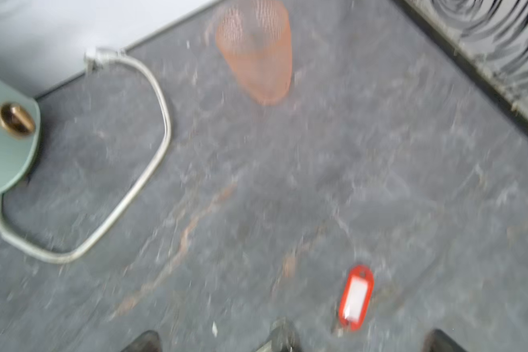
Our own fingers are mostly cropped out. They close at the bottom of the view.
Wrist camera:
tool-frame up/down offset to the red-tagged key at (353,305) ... down by 103 millimetres
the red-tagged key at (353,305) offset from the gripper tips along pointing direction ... 101 millimetres
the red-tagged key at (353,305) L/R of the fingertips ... right
